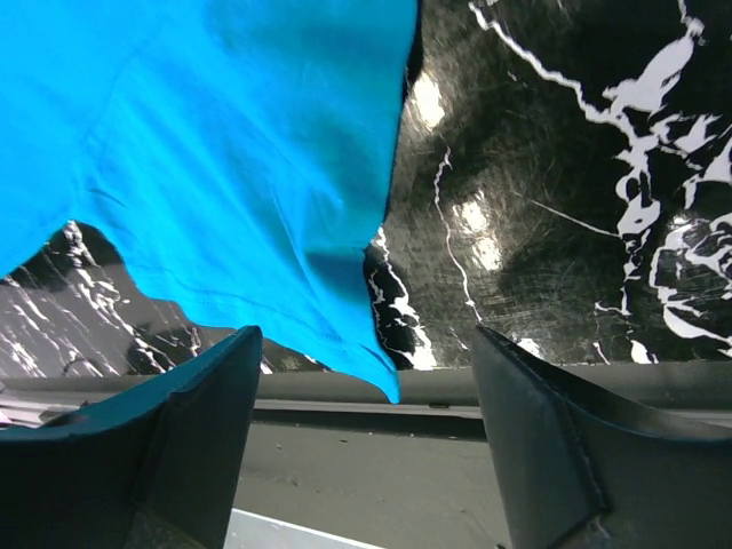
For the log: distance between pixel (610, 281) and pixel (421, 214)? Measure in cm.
Around 6.3 centimetres.
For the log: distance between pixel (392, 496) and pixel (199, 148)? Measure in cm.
Around 22.2 centimetres.
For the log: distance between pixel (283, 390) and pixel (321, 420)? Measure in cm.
Around 2.9 centimetres.
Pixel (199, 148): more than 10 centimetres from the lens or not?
yes
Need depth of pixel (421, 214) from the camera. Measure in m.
Roughly 0.154 metres.
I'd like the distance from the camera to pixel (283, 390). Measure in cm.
It's 26.8 centimetres away.
